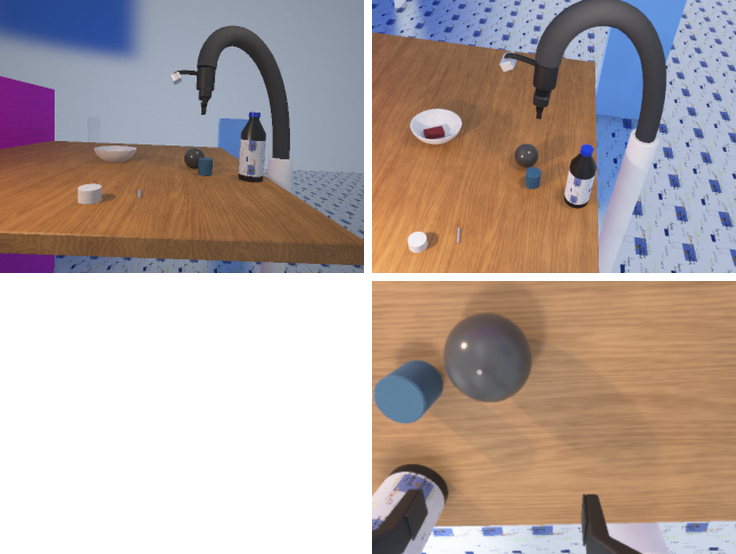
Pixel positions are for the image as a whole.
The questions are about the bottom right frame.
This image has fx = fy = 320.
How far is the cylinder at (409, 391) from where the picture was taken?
0.247 metres
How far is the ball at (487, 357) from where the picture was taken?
0.217 metres
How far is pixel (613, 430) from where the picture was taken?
0.311 metres
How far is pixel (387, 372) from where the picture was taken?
0.289 metres
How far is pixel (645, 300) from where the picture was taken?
0.262 metres
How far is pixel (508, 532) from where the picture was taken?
1.568 metres
